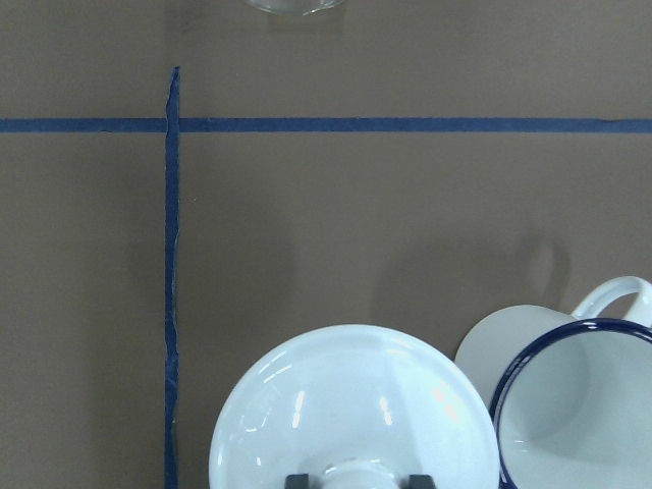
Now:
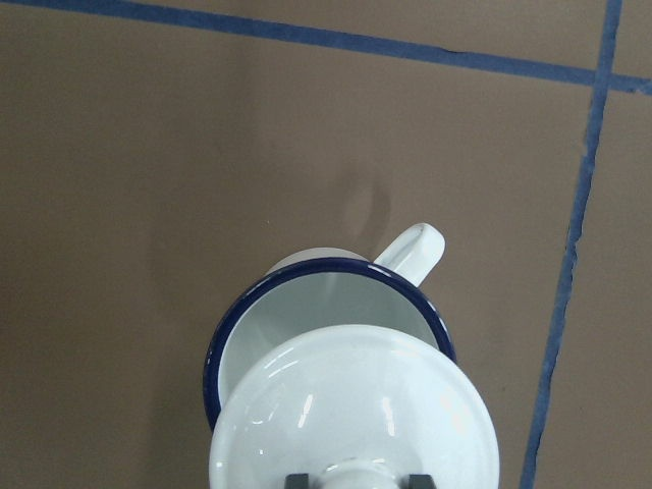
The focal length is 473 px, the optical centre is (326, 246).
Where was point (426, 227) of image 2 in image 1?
[638, 280]
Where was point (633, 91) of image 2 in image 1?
out of view
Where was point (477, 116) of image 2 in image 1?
[638, 174]
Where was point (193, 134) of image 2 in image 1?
[389, 221]
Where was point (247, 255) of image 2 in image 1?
[446, 320]
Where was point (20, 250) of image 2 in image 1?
[248, 338]
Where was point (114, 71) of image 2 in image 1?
[318, 176]
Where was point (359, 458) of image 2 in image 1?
moved
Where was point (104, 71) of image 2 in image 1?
[310, 177]
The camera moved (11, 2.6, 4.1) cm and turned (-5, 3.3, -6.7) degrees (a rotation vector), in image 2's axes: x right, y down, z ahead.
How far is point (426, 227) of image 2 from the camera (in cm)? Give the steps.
In image 1: (638, 280)
Lens distortion: small
Corrected for the turn = (638, 280) rotated by (5, -3.3, 6.7) degrees = (595, 271)
Parallax in x = 595 - 426 = 169 px
Pixels from centre = 595 - 326 = 269 px
Depth = (focal length × move right - pixels from centre × move ahead) / parallax = (473 × 11 - 269 × 4.1) / 169 = (5203 - 1102.9) / 169 = 4100.1 / 169 = 24.3 cm
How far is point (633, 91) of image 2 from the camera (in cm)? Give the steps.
In image 1: out of view, so can't triangulate
Estimated depth ≈ 29.4 cm
